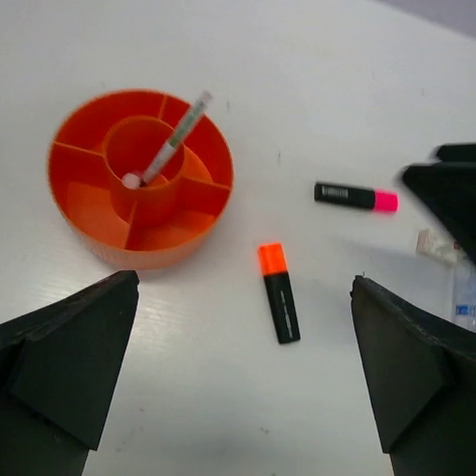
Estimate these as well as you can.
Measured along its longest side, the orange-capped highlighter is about 10.2 centimeters.
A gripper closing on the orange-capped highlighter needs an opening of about 2.6 centimeters.
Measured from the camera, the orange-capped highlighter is 41.8 centimeters away.
